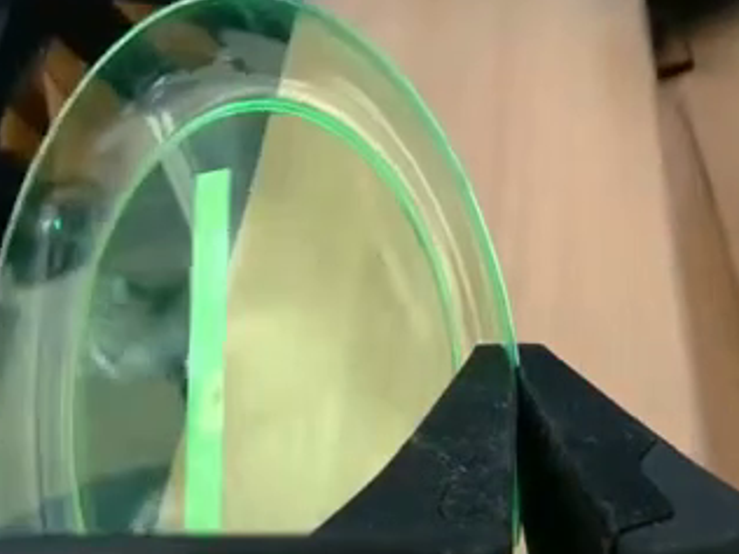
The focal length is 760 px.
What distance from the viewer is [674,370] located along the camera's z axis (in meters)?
0.208

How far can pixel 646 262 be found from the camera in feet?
0.757

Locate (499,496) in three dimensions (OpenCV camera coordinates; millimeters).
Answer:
(11, 18, 64)

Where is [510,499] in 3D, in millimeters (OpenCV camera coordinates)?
(12, 19, 64)

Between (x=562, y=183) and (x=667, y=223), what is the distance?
0.045 metres

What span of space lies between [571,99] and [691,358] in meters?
0.123

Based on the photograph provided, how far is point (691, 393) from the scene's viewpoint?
20.2cm

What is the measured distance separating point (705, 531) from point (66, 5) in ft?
1.714

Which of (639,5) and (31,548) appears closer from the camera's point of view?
(31,548)

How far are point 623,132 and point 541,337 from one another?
3.35 inches

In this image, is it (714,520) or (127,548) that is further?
(714,520)

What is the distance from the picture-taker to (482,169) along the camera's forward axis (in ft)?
0.964

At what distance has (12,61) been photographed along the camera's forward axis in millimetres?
796

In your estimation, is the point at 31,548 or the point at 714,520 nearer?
the point at 31,548

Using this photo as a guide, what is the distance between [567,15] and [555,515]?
28.4cm

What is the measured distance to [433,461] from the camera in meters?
0.071

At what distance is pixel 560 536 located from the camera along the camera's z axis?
0.251 feet

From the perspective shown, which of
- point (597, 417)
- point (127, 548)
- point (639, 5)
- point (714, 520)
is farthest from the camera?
point (639, 5)

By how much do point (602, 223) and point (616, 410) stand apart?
0.585ft

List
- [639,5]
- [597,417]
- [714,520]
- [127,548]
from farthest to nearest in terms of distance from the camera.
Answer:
[639,5] → [597,417] → [714,520] → [127,548]

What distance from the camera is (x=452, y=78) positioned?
336mm

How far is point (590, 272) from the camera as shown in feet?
0.791

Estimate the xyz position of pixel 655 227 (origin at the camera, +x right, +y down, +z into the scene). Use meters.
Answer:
(0.092, -0.016, 0.236)
